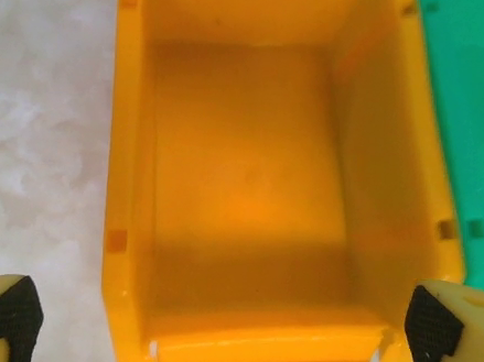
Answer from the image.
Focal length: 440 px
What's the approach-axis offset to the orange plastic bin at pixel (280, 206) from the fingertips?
4.7 in

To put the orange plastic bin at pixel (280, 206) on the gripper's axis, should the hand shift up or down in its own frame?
down

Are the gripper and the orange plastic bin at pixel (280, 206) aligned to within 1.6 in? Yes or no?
no

